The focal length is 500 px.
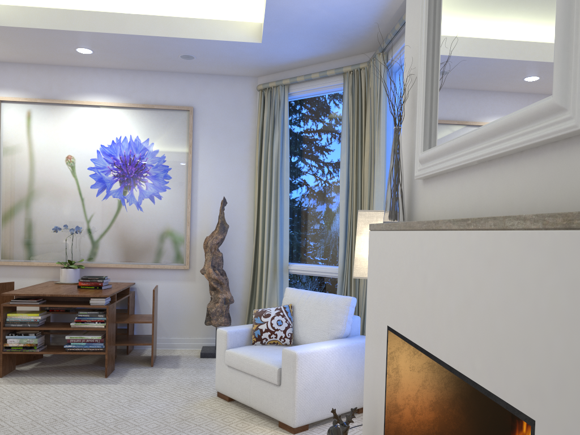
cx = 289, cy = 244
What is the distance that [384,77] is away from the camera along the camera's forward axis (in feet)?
11.5

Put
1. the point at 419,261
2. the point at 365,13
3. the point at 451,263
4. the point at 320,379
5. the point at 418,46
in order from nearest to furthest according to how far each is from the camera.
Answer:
1. the point at 451,263
2. the point at 419,261
3. the point at 418,46
4. the point at 320,379
5. the point at 365,13

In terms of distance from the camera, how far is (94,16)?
3.63 metres

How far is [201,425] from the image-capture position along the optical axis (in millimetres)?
2804

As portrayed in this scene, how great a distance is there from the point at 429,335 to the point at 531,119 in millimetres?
605

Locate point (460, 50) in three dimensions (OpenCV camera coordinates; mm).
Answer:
(478, -544, 1408)

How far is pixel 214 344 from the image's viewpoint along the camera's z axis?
4594 mm

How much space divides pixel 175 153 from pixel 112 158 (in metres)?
0.55

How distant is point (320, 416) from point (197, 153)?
8.82 ft

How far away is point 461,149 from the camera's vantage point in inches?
53.1

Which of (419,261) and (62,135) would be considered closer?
(419,261)

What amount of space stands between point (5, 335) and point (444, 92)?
11.3 ft

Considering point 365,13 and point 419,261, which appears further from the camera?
point 365,13

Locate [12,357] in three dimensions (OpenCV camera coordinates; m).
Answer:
(-2.06, 0.84, 3.72)

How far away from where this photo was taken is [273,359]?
114 inches

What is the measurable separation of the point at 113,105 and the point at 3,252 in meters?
1.62

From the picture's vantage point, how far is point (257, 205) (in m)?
4.49

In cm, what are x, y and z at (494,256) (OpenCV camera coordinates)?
(41, 2, 101)

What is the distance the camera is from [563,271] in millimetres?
790

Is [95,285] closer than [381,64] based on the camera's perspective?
No

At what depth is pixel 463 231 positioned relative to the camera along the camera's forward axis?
3.77 ft

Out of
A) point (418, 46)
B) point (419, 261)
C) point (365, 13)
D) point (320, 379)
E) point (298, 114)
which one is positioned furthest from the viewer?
point (298, 114)

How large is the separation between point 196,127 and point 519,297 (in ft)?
13.2
